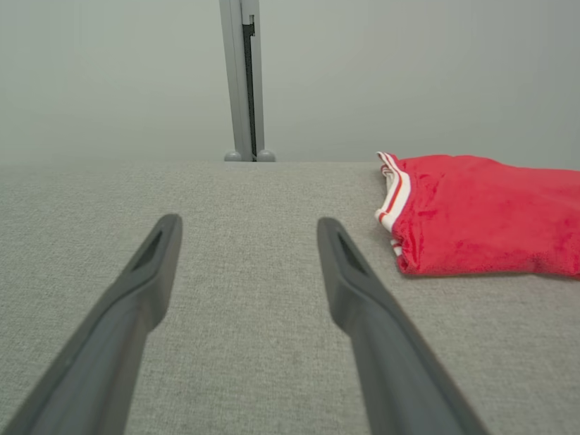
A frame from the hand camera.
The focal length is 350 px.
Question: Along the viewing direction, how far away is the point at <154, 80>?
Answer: approx. 63.7 cm

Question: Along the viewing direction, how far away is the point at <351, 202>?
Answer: approx. 34.4 cm

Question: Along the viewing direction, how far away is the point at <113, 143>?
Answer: approx. 71.9 cm

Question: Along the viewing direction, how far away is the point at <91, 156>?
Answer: approx. 74.2 cm

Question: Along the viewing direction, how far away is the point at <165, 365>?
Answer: approx. 20.0 cm

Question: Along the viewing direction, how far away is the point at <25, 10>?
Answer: approx. 56.6 cm

